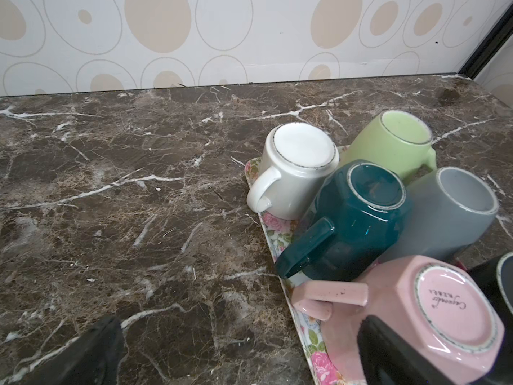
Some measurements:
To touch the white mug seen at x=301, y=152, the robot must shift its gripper 2.7 in to the right, 0.3 in up and 7.3 in forward.
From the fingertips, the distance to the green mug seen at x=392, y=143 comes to 9.9 in.
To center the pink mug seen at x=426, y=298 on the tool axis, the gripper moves 4.6 in to the right and 1.3 in down.
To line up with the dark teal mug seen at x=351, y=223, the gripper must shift right.
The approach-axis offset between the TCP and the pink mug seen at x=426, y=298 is 1.7 in.
